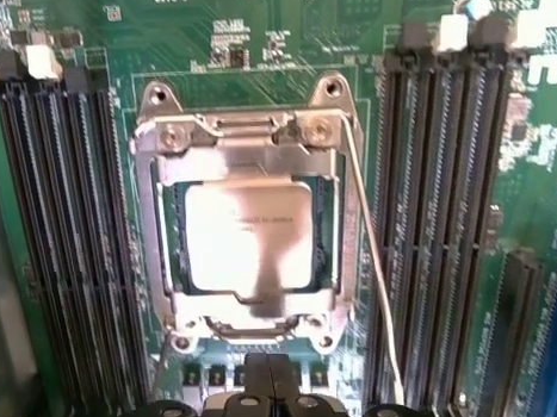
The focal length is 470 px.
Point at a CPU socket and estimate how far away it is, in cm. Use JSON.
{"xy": [248, 203], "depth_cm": 15.8}
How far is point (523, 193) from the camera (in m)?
0.159
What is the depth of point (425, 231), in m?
0.163
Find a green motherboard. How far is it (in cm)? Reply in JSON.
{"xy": [235, 25], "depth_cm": 14.5}
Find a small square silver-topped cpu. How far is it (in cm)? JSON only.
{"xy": [248, 226], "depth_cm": 16.1}
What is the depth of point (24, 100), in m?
0.153
